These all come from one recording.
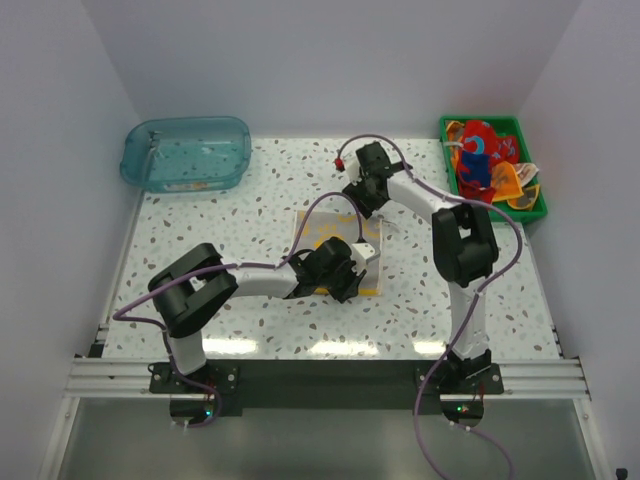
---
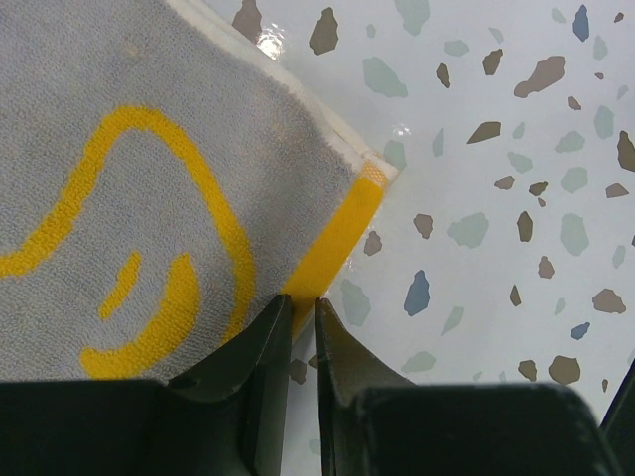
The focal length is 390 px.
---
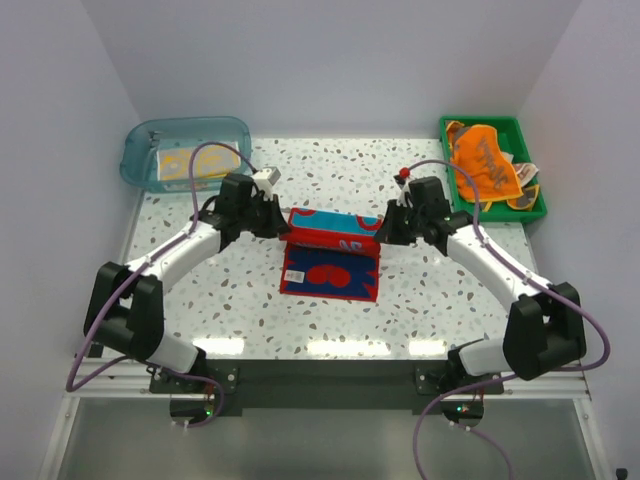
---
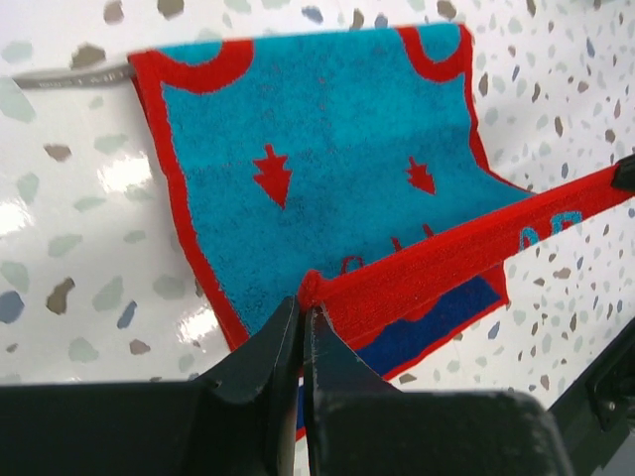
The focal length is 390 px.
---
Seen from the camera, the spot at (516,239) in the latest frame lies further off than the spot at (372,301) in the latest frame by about 4.2 centimetres.
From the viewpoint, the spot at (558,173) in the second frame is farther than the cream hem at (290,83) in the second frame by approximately 3.2 centimetres.
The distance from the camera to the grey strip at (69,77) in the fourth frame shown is 19.9 centimetres.
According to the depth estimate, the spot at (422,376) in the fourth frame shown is 32.1 centimetres from the camera.
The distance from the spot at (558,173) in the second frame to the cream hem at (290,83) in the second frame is 13.1 centimetres.
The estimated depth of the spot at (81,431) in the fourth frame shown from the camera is 3.1 centimetres.
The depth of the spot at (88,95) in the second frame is 13.2 centimetres.
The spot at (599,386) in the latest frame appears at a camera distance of 42.9 centimetres.
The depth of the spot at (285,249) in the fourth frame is 24.4 centimetres.
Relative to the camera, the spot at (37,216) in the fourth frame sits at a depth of 19.5 centimetres.
